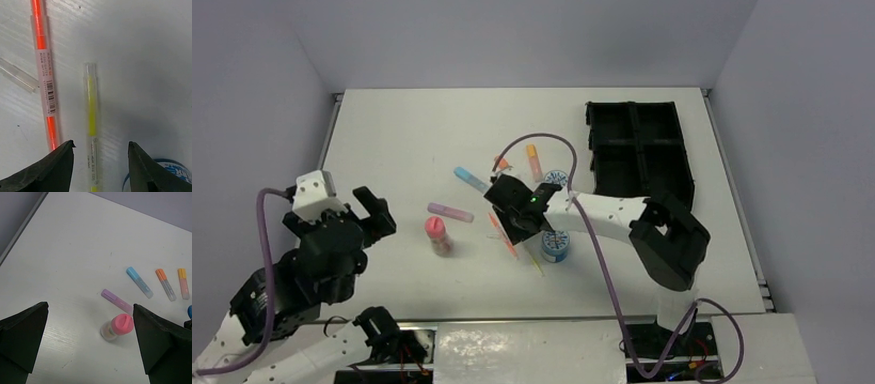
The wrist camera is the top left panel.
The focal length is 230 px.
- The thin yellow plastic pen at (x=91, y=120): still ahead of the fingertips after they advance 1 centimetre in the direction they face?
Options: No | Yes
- Yes
